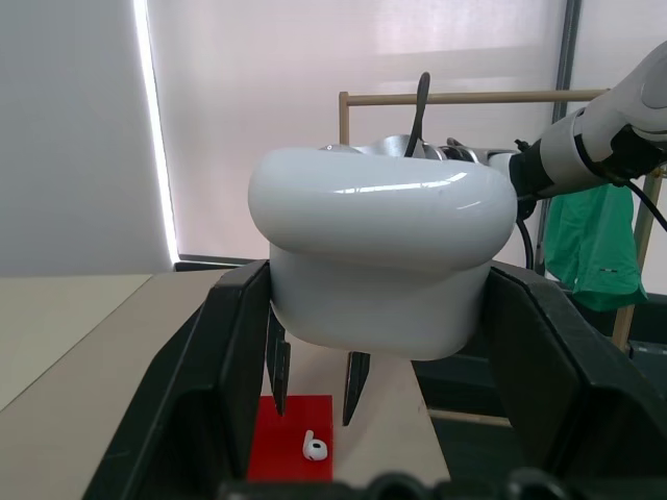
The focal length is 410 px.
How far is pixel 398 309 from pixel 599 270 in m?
0.875

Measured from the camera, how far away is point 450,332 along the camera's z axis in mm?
90

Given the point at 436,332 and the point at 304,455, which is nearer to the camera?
the point at 436,332

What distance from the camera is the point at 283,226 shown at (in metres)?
0.082

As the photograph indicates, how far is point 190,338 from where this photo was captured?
0.069 m

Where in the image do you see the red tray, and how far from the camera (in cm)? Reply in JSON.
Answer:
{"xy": [293, 436], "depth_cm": 32.3}

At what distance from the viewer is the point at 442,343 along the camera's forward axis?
3.59 inches

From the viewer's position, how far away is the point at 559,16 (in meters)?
0.913

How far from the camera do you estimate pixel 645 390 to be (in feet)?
0.197

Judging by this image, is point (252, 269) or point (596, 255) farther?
point (596, 255)

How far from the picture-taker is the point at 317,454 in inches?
11.73

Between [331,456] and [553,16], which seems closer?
[331,456]

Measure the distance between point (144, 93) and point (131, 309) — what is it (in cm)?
78.4

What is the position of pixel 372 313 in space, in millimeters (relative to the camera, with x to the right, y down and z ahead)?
(9, 14, 93)

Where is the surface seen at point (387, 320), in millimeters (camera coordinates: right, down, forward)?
(12, 16, 93)

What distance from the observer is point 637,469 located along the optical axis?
0.060m

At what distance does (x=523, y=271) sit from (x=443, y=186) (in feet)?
0.093

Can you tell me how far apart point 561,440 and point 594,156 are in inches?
11.66
